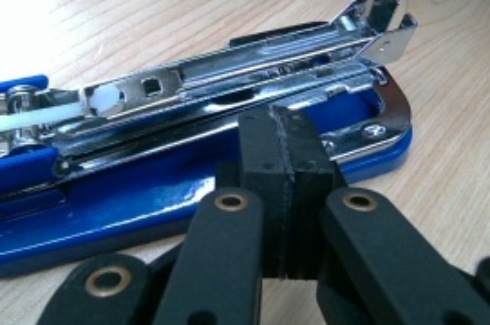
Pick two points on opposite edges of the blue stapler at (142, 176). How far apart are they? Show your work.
Real span ≈ 4.4 cm
Opposite edges: (120, 77), (156, 237)
Span in pixels = √((156 - 120)² + (237 - 77)²) = 164 px
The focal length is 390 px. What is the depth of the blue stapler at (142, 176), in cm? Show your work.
Depth = focal length · real span / span in pixels = 390 · 4.4 / 164 = 10.5 cm
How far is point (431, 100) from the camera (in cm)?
14.4
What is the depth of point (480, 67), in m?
0.15
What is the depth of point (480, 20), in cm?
17.0
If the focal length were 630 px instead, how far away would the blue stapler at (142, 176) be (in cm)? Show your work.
Depth = focal length · real span / span in pixels = 630 · 4.4 / 164 = 16.9 cm
